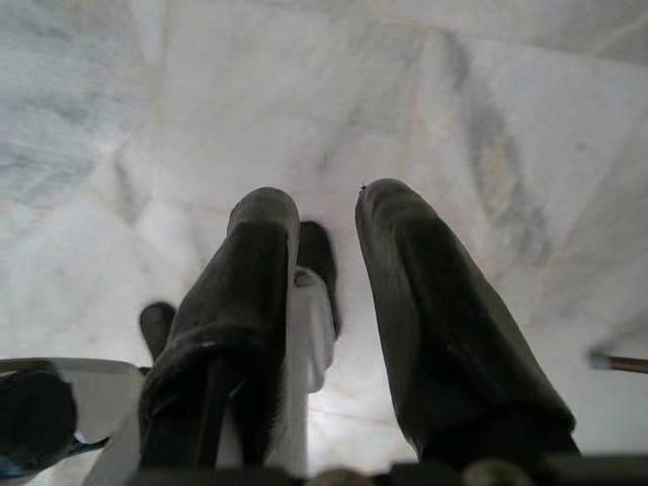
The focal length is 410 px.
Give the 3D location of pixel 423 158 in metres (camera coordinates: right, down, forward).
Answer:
(0.149, -0.117, 0.604)

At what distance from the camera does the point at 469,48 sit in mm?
583

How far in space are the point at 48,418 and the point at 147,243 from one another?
33.3cm

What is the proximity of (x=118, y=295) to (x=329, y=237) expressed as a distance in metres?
0.345

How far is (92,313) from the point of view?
2.121 ft

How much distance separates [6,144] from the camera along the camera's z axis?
2.017 feet

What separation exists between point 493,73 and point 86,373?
0.626 metres

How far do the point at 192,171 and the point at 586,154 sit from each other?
588mm

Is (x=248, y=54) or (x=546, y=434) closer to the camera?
(x=546, y=434)

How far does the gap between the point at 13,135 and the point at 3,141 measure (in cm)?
1.9

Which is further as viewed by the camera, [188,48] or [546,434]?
[188,48]

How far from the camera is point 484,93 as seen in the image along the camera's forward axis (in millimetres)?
591

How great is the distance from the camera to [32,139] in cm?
61.3

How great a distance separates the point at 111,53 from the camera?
0.595 meters

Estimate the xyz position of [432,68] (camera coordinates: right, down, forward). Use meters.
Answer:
(0.158, -0.245, 0.587)

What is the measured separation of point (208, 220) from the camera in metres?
0.622

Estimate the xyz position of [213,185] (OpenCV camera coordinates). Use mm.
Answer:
(-166, -78, 614)

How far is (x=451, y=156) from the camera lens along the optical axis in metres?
0.603

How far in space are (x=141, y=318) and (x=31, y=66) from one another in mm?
408

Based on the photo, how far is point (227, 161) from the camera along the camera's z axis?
0.609m

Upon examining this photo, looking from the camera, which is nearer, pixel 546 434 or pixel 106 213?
pixel 546 434
